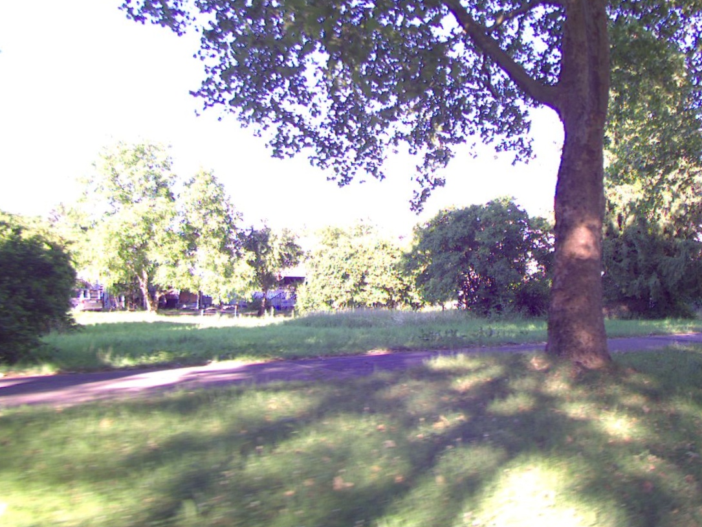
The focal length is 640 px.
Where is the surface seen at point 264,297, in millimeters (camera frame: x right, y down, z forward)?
(-8718, 3336, 64892)

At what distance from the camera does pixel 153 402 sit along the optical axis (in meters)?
6.73

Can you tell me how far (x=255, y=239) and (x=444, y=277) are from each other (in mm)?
24167

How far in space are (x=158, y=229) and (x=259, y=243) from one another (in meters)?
9.44

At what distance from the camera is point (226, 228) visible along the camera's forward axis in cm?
5504

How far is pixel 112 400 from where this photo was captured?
656 centimetres

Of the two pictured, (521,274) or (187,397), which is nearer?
(187,397)

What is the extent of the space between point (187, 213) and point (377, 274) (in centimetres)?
1526

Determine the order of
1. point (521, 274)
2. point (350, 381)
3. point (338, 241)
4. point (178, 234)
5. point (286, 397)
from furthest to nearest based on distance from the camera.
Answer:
point (338, 241) > point (178, 234) > point (521, 274) > point (350, 381) > point (286, 397)

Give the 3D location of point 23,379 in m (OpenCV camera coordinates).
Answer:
(-4.43, 1.50, 8.63)

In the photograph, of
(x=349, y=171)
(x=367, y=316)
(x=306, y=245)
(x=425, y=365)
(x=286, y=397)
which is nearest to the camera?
(x=286, y=397)

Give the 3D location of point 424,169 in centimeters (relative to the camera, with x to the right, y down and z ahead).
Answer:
(187, -231, 1656)

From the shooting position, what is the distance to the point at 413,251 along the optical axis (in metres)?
37.2

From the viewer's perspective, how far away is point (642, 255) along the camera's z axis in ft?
138

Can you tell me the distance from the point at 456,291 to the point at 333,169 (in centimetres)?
1909

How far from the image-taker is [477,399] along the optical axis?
749cm

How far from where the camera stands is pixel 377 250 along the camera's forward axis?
5150 centimetres

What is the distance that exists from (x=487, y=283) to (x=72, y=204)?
104 ft

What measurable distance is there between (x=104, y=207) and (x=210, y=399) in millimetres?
47097

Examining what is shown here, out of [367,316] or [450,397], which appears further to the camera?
[367,316]

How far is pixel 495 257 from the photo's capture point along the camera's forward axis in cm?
3625

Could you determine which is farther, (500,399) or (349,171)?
(349,171)

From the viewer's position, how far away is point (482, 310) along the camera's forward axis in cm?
3607
